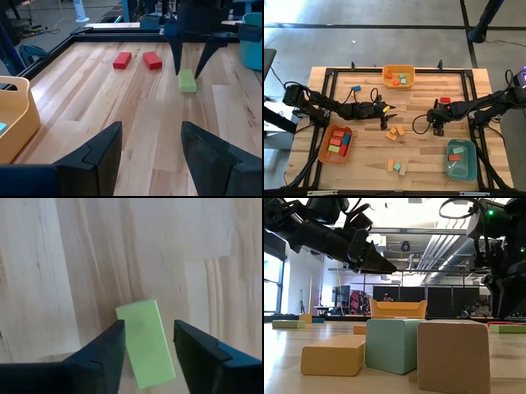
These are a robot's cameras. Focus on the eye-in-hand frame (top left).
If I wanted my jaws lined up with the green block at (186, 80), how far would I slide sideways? Right by 3.3 in.
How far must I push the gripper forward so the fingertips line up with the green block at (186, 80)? 9.3 in.
